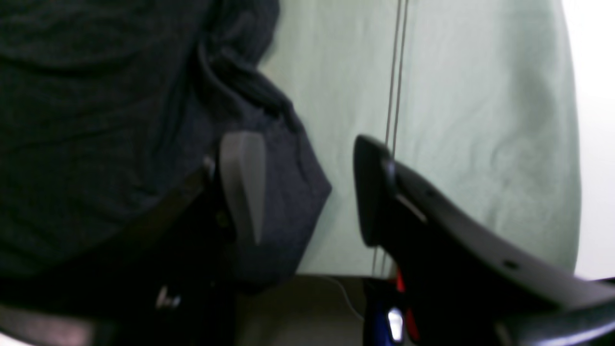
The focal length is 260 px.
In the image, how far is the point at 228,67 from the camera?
0.233 m

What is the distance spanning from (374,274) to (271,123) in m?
0.156

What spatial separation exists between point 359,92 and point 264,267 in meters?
0.172

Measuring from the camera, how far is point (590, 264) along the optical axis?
0.230 meters

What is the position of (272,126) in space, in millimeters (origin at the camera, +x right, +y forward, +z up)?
(-32, 233, 42)

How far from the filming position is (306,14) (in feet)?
0.801

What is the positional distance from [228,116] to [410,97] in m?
0.164

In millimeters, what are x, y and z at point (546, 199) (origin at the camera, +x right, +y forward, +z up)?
(215, 235, -24)

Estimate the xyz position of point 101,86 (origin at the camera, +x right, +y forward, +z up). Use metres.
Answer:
(-0.181, 0.229, 0.076)

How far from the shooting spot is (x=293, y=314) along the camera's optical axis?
0.925 meters

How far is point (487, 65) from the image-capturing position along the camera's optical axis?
0.812 ft

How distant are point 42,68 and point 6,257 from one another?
16.2 cm

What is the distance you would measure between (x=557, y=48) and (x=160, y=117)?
37.9cm

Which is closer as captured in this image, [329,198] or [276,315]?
[329,198]

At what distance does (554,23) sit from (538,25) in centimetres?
1.8

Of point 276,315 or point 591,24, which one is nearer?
point 591,24

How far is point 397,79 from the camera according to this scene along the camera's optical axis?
9.46 inches

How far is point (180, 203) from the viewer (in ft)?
0.243

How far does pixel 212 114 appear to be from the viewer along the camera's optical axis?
23.3cm

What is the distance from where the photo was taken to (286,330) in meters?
0.915
